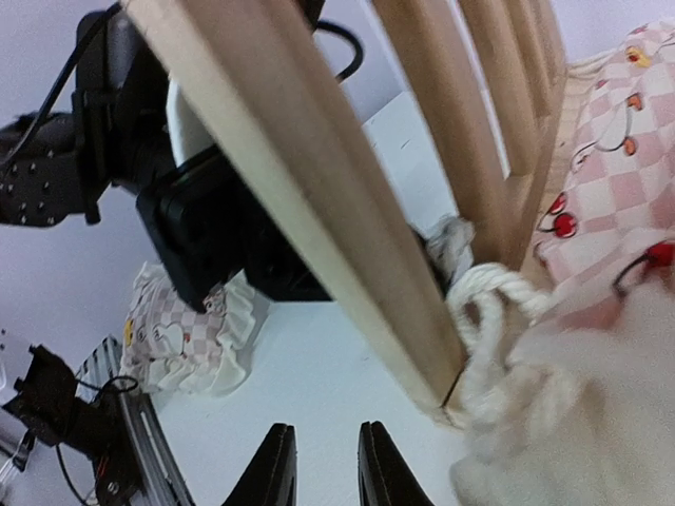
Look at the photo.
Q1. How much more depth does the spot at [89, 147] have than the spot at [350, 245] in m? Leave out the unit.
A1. 0.088

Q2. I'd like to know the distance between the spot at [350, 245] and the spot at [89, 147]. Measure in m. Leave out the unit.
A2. 0.175

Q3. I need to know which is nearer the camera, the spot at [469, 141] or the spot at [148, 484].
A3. spot at [469, 141]

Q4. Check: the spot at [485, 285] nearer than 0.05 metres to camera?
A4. nope

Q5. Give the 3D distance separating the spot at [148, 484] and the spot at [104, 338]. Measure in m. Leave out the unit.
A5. 0.305

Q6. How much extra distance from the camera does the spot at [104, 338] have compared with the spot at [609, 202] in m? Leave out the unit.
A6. 0.385

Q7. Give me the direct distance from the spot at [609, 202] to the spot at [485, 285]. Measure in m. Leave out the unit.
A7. 0.077

